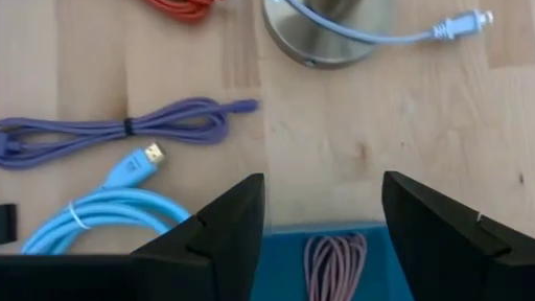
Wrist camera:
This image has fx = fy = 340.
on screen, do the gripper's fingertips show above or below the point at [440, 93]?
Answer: Below.
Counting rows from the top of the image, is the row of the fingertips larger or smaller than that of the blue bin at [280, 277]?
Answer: Smaller.
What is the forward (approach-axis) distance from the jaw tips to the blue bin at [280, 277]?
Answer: About 3.3 inches.
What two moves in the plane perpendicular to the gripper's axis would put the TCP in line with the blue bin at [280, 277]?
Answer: Left 0.7 inches / down 4.9 inches.
